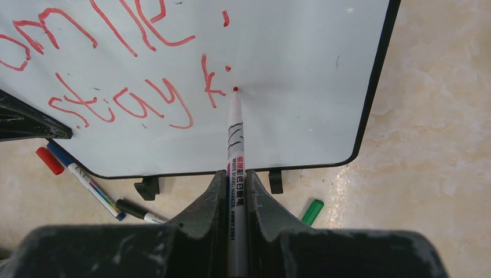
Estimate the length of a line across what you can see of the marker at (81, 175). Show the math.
Real span: about 14.1 cm
Endpoints: (49, 143), (123, 218)
Span in pixels = sqrt((123 - 49)^2 + (218 - 143)^2) = 105 px
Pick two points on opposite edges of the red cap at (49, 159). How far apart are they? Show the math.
Real span: about 4.4 cm
Endpoints: (39, 148), (61, 172)
Span in pixels = sqrt((61 - 39)^2 + (172 - 148)^2) = 33 px
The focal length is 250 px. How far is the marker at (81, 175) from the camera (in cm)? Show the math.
Distance = focal length * real span / span in pixels = 250 * 14.1 / 105 = 33.6 cm
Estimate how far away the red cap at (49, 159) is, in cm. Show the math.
Distance = focal length * real span / span in pixels = 250 * 4.4 / 33 = 33.3 cm
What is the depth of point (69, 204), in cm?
33.7
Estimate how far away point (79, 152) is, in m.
0.257
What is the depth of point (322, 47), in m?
0.147
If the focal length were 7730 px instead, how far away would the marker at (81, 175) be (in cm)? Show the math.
Distance = focal length * real span / span in pixels = 7730 * 14.1 / 105 = 1038.0 cm
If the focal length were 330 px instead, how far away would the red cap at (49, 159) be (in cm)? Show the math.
Distance = focal length * real span / span in pixels = 330 * 4.4 / 33 = 44.0 cm
